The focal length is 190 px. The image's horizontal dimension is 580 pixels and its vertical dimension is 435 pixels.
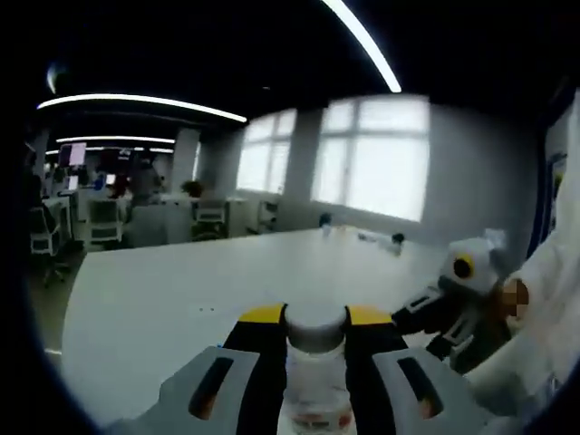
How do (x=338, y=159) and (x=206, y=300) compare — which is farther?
(x=338, y=159)

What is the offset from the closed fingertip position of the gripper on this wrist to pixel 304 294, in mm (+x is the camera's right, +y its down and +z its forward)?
(-15, 193, 506)

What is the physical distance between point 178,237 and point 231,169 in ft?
12.187

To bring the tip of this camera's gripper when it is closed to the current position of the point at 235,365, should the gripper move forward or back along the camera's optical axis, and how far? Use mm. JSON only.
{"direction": "back", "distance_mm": 76}

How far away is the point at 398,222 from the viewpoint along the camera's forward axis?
89.01 inches

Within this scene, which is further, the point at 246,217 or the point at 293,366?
the point at 246,217

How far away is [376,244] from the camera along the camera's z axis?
1486mm

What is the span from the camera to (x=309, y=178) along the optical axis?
10.187 ft

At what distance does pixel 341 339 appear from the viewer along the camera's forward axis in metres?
0.087

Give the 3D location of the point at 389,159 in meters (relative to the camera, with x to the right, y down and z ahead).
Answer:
(1.049, -0.828, 2.282)

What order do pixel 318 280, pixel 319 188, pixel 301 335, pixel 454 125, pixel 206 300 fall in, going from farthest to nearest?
pixel 319 188, pixel 454 125, pixel 318 280, pixel 206 300, pixel 301 335

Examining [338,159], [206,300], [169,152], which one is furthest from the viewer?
[169,152]

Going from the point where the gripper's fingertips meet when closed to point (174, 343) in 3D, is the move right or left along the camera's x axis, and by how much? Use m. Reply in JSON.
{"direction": "left", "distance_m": 0.295}

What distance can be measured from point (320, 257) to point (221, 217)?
100.23 inches

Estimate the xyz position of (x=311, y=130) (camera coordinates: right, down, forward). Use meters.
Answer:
(0.035, -1.591, 3.030)

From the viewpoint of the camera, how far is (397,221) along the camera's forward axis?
227.1 centimetres

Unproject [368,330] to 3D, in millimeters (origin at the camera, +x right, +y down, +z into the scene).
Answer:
(27, 49, 76)

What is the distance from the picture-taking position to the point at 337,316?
0.087m

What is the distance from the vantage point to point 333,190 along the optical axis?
9.342 feet

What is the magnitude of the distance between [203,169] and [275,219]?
3477 mm

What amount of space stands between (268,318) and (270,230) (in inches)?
130.05

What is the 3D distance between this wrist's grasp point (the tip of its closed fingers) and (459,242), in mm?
176

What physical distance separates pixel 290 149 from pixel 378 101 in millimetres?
1775

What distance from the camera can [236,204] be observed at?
318.4 centimetres

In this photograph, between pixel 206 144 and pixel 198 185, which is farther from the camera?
pixel 206 144

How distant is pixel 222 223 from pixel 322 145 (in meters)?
2.107

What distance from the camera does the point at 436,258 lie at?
1.226 m
